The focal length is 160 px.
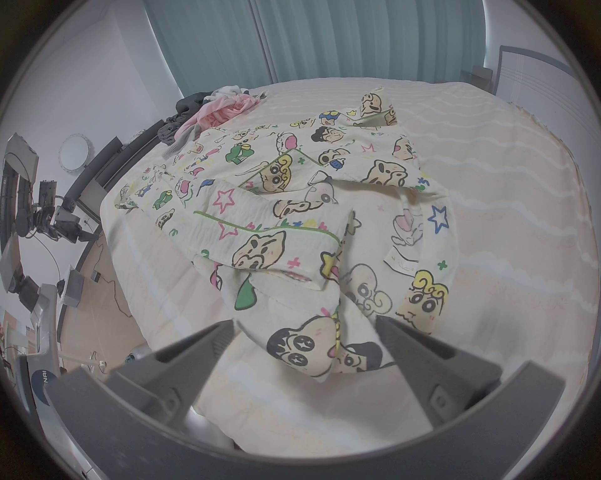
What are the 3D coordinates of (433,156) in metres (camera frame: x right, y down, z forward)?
(0.190, -0.120, 0.173)

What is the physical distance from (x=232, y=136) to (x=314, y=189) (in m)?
0.299

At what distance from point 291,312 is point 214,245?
0.312 feet

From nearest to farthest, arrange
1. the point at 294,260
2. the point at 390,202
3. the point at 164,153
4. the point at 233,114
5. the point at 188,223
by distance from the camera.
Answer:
the point at 294,260 < the point at 390,202 < the point at 188,223 < the point at 164,153 < the point at 233,114

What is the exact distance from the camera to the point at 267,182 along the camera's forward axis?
187 mm

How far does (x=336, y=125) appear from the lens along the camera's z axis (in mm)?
254

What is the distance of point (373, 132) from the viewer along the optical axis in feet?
0.646

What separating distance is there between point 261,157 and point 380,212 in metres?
0.201

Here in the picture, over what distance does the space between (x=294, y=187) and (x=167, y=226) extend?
0.181 m

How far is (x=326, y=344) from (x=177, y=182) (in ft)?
0.973

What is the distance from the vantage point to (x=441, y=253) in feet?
0.342

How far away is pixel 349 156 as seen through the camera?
0.169 metres

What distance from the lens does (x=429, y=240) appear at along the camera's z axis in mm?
115

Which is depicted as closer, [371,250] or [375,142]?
[371,250]

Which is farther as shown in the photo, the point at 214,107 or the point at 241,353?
the point at 214,107

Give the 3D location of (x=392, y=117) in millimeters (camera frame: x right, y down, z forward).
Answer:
(160, -213, 215)

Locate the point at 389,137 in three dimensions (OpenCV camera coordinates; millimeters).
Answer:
(118, -137, 176)

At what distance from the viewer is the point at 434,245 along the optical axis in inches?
4.37

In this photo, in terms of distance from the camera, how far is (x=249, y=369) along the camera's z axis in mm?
98

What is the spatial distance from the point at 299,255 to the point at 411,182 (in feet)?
0.400

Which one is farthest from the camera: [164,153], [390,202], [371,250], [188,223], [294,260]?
[164,153]

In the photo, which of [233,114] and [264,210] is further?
[233,114]

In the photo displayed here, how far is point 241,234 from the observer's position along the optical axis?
138mm
